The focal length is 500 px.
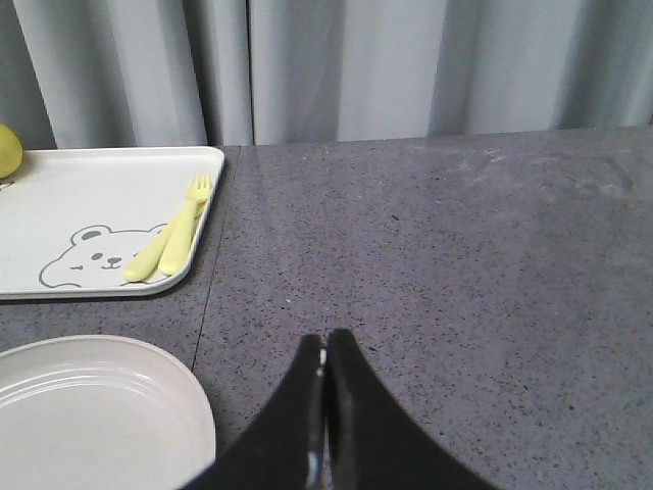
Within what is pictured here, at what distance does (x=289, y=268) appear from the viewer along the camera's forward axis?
434 millimetres

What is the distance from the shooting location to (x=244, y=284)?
41.8cm

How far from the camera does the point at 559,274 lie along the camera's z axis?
42.1 centimetres

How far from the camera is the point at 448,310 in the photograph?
38.6cm

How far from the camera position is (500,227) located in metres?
0.482

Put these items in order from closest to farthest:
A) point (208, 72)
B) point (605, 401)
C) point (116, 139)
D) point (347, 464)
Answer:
point (347, 464), point (605, 401), point (208, 72), point (116, 139)

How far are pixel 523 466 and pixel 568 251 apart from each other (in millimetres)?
227

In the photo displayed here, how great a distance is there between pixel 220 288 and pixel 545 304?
0.257m

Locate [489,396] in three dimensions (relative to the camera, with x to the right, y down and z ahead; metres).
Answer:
(0.105, 0.103, 0.319)

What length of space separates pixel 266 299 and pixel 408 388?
5.25 inches

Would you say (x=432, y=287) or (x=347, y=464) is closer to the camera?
(x=347, y=464)

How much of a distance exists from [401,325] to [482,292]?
7.8 centimetres

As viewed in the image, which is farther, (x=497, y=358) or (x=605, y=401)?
(x=497, y=358)

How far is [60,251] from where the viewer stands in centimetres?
45.6

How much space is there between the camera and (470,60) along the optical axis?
64.0 cm

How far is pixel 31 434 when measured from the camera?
303 mm

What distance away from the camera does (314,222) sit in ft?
1.626

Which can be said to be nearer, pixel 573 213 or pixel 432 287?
pixel 432 287

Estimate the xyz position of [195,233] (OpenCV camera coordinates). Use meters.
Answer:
(-0.116, 0.000, 0.455)

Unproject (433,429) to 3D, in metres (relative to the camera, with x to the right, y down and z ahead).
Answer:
(0.065, 0.116, 0.300)

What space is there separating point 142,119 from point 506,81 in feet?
1.538

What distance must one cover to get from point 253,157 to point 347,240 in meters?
0.213

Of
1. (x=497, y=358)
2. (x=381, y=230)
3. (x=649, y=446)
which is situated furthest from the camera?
(x=381, y=230)
